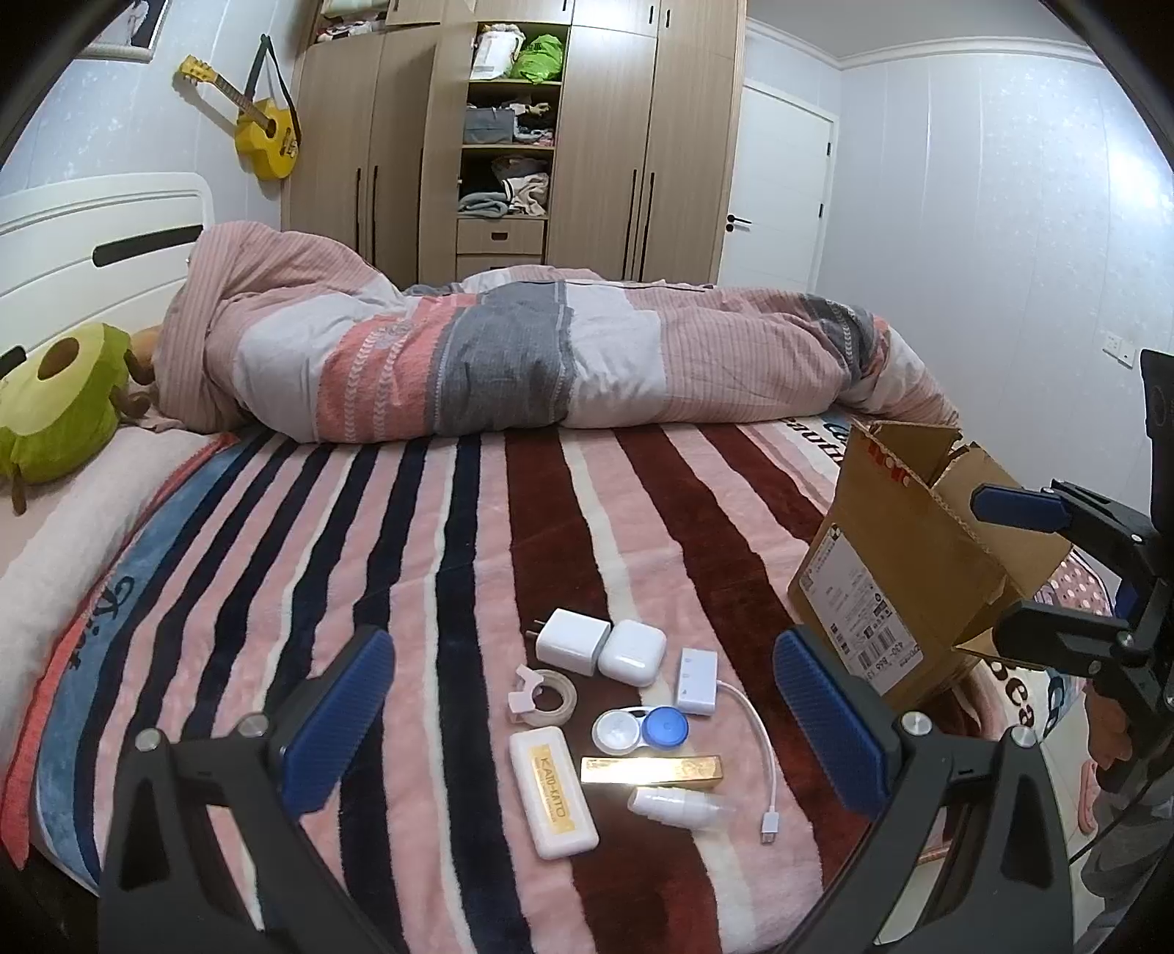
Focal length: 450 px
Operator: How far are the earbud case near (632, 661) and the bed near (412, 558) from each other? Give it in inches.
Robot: Approx. 8.5 inches
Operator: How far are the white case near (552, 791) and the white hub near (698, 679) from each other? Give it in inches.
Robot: Approx. 5.1 inches
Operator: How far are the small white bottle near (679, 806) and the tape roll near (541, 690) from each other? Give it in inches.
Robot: Approx. 4.9 inches
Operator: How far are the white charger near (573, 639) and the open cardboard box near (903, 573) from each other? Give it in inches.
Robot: Approx. 9.1 inches
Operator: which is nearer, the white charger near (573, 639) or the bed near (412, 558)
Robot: The white charger
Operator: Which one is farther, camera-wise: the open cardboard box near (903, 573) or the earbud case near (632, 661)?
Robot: The earbud case
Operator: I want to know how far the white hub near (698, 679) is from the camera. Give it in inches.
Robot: Approx. 11.5 inches
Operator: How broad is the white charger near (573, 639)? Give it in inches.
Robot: Approx. 1.8 inches
